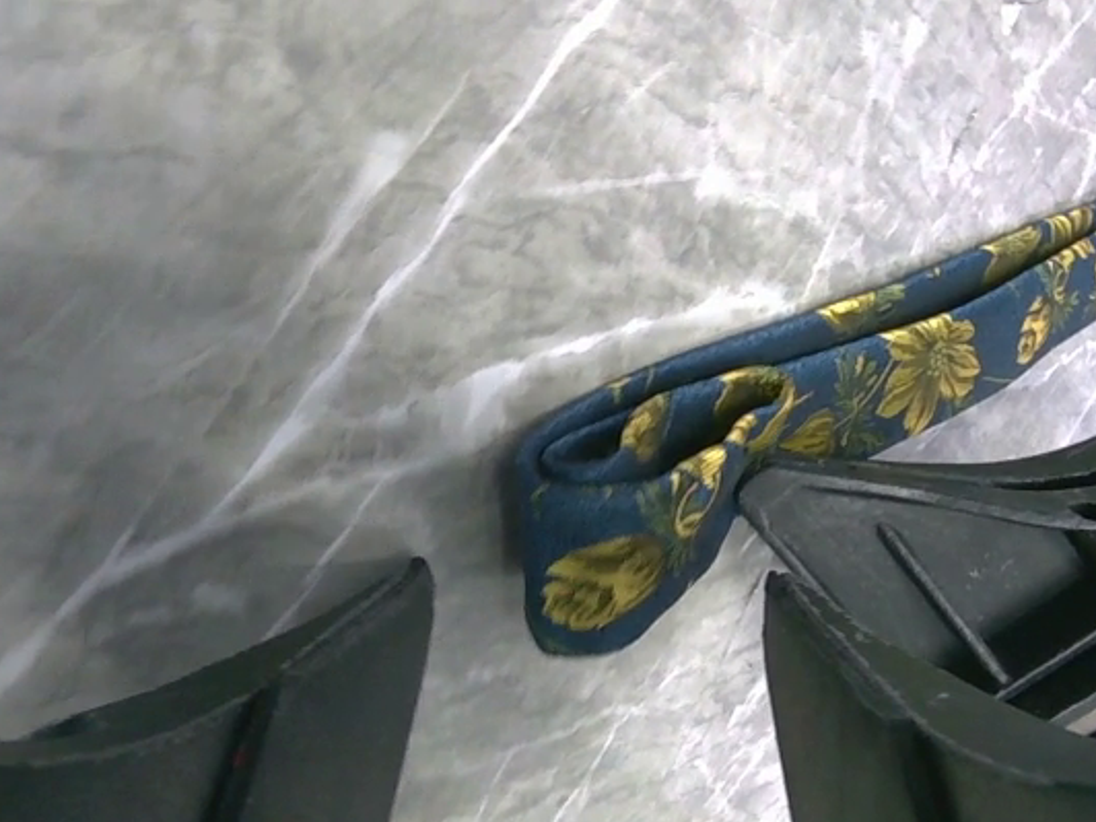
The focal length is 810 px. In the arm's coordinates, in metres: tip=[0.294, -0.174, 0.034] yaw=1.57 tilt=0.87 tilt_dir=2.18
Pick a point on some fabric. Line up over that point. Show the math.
Fabric: at (631, 472)
Spot straight below the gripper: (593, 585)
Gap right in the image: about 0.020 m
Gap up in the image: about 0.013 m
Image right, in the arm's axes = (cos(yaw), sin(yaw)) = (cos(1.57), sin(1.57)) = (0.001, 1.000)
Image up, in the arm's axes = (-sin(yaw), cos(yaw)) = (-1.000, 0.001)
Move = gap right * image right + gap up * image up = 0.020 * (0.001, 1.000) + 0.013 * (-1.000, 0.001) = (-0.013, 0.020) m
New position = tip + move = (0.294, -0.174) + (-0.013, 0.020) = (0.281, -0.154) m
Distance to move = sqrt((-0.013)^2 + 0.020^2) = 0.024 m
Lined up before moving (within 0.02 m)? 0.024 >= 0.02, so no
